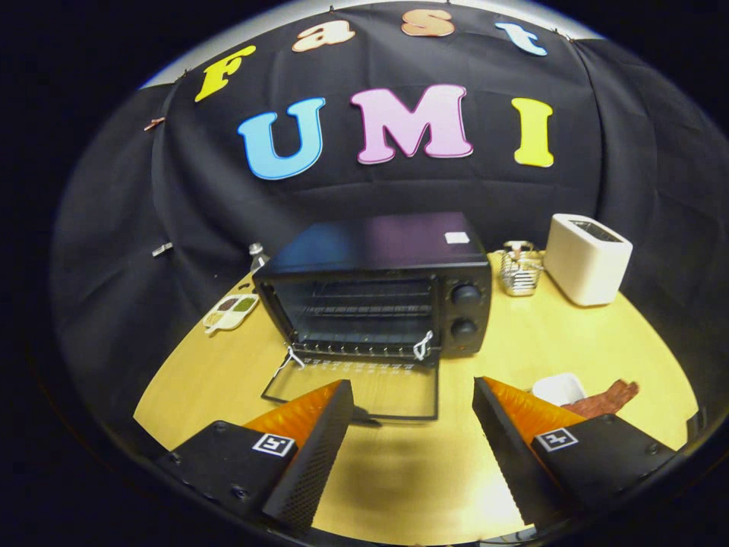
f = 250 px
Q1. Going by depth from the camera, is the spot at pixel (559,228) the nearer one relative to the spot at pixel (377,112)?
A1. Yes.

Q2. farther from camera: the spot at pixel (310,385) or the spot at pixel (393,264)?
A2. spot at pixel (310,385)

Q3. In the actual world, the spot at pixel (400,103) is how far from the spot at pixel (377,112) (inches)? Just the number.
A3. 3.1

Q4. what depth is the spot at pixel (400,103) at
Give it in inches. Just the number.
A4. 23.7

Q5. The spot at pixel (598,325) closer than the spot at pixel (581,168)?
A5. Yes.

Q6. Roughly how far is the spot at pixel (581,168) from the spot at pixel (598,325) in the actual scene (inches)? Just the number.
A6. 28.6

